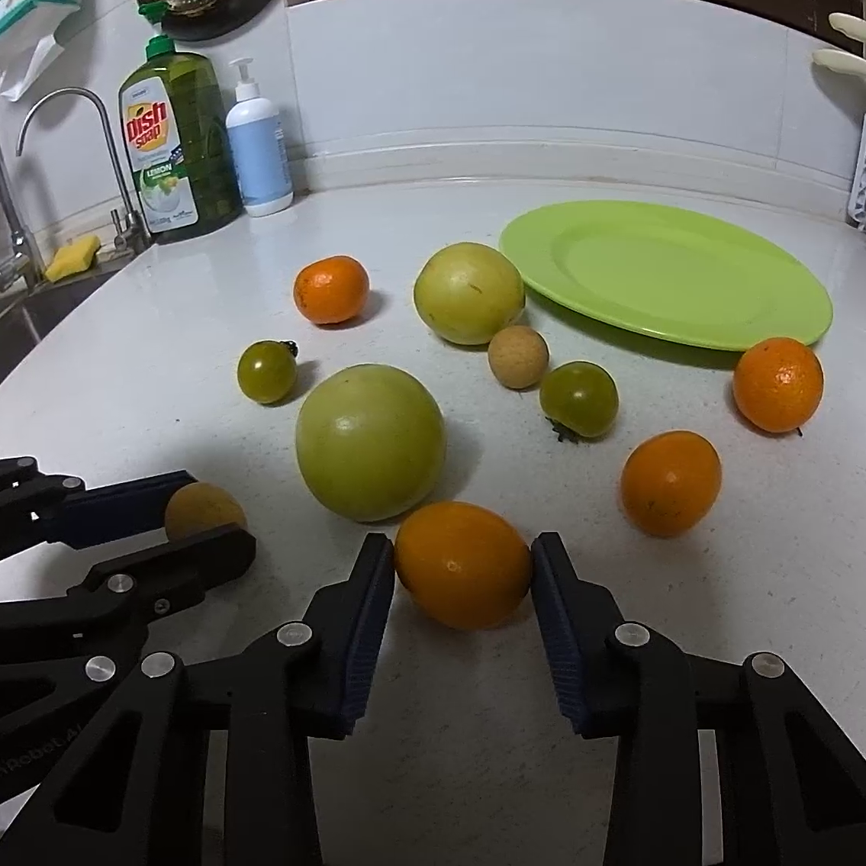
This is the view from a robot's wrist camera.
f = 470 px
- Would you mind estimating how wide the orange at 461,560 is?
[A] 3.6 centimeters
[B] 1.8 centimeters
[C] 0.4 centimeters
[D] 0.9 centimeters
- A
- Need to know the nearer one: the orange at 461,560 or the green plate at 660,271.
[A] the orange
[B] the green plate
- A
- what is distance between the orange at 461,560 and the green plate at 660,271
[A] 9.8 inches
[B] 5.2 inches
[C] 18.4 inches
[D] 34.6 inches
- A
